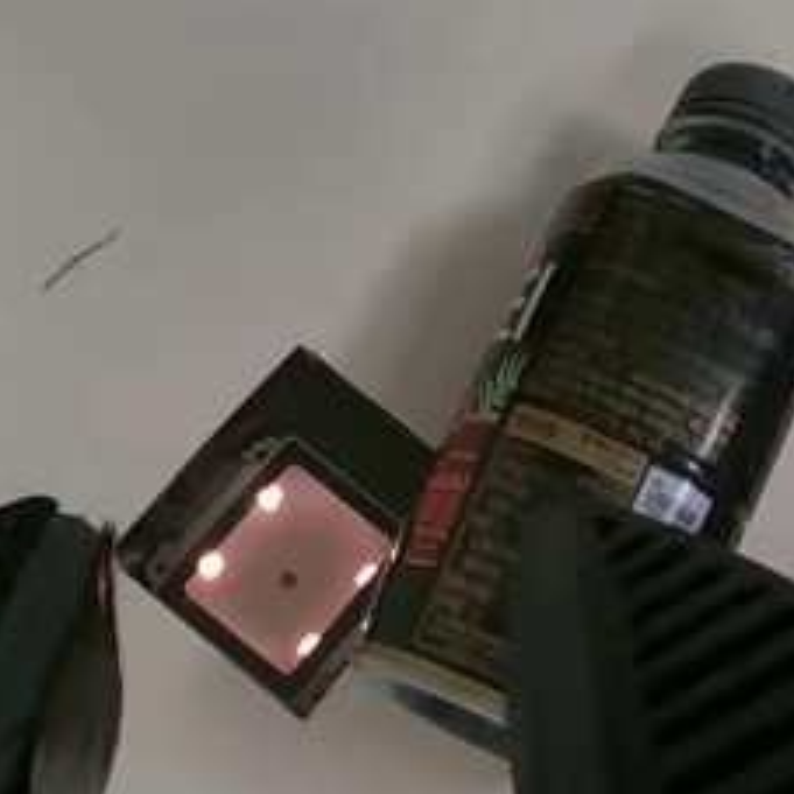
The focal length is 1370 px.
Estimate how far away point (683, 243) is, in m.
0.28
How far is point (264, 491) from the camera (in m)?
0.33
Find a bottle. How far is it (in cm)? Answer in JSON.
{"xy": [655, 358], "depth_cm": 27.6}
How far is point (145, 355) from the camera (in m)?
0.34
